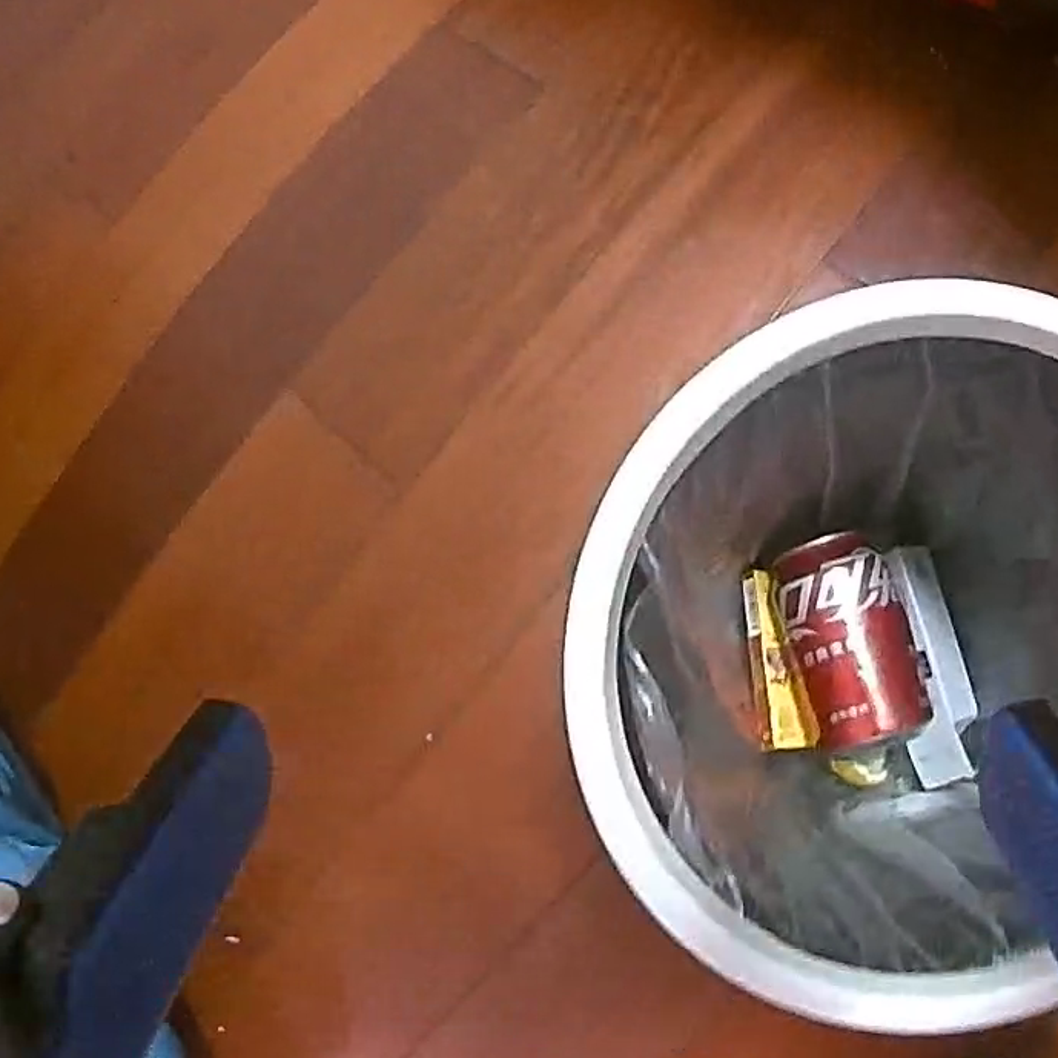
* **the red cola can at x=845, y=624 long side (cm):** 10.3
* **width (the red cola can at x=845, y=624) (cm):** 6.0
* **straight-line distance the red cola can at x=845, y=624 to the round white trash bin at x=905, y=312 (cm):** 20.4
